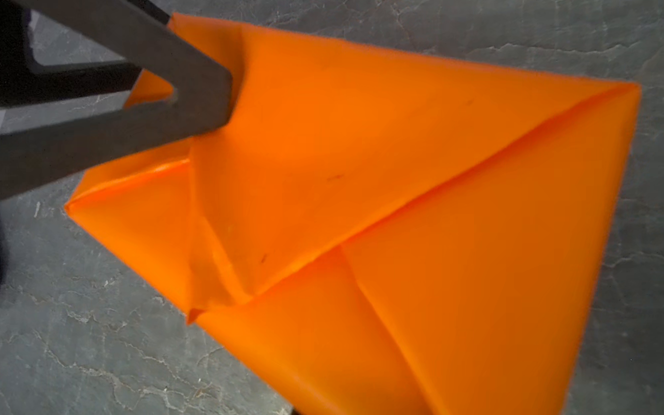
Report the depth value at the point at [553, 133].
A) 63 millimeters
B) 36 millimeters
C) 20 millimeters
A
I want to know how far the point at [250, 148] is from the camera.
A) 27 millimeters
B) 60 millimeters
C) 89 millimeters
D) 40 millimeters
C
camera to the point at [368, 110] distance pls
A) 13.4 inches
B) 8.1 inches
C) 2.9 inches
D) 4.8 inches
C
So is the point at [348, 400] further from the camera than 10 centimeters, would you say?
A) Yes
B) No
B
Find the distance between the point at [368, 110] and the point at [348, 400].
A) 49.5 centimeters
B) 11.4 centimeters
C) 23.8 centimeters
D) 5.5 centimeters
D
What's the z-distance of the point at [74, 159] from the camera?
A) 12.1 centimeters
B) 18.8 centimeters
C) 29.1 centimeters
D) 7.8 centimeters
D
